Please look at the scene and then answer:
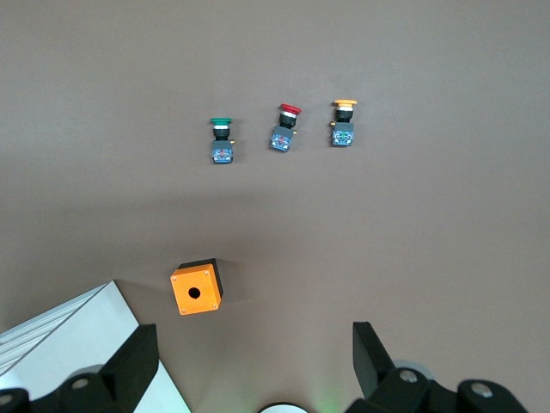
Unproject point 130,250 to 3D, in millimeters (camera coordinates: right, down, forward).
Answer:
(-287, 84, 648)

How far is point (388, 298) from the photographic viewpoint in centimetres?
66.3

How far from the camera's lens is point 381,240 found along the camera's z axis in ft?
2.097

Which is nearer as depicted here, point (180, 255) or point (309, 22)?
point (309, 22)

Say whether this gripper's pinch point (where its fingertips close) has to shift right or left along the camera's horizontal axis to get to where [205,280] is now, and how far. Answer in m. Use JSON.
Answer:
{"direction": "left", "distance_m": 0.116}

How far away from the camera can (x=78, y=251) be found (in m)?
0.650

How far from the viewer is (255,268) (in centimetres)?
65.4

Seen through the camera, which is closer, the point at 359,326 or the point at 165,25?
the point at 359,326

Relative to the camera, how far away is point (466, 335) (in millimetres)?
678

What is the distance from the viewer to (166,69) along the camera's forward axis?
58.2 cm

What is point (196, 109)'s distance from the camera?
0.596 m

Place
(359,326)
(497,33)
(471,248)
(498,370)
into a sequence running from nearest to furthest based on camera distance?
(359,326) → (497,33) → (471,248) → (498,370)

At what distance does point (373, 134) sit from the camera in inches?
23.63

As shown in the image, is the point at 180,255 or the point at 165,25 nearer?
the point at 165,25

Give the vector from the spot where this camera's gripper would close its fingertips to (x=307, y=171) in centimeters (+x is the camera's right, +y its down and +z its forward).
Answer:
(6.6, -12.6, 45.1)

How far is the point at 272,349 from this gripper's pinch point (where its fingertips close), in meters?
0.576

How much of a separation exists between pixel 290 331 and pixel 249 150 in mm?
374

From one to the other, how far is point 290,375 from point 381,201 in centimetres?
41.1

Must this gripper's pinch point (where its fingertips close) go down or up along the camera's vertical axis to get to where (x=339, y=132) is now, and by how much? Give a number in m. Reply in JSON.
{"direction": "up", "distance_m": 0.191}

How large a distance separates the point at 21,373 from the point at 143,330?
0.394 meters

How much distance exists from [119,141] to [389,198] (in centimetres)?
51.1

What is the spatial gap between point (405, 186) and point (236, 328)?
0.435 m

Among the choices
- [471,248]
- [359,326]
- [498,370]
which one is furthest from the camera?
[498,370]

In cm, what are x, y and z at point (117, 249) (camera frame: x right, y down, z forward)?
(-31.3, 8.2, 64.8)

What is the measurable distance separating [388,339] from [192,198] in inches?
19.19

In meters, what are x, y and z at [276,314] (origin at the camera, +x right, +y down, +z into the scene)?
(-0.002, 0.216, 0.673)

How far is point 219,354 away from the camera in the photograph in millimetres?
693
